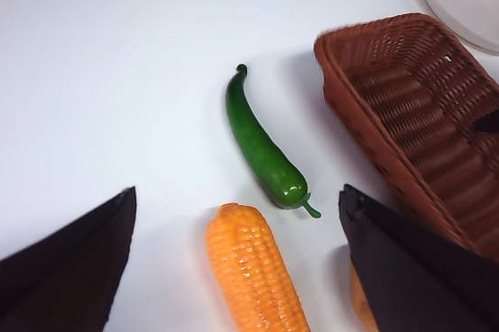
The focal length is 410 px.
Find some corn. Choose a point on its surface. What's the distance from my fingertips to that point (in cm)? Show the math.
Where the fingertips would meet: pixel (238, 200), depth ≈ 13.3 cm
Corn: pixel (255, 268), depth ≈ 26.7 cm
Forward = object depth - fingertip depth = 26.7 - 13.3 = 13.4 cm
Right of the fingertips ≈ 1.1 cm
Down from the fingertips ≈ 7.2 cm
Straight-line distance = √(forward² + right² + down²) = √(13.4² + 1.1² + 7.2²) = 15.3 cm
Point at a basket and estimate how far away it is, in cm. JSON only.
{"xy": [419, 118], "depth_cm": 44.4}
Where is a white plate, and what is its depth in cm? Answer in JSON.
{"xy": [474, 1], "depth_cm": 67.9}
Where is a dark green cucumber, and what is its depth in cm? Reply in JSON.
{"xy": [261, 148], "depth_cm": 35.0}
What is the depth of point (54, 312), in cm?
7.8
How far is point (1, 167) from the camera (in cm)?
30.7
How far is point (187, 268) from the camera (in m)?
0.306
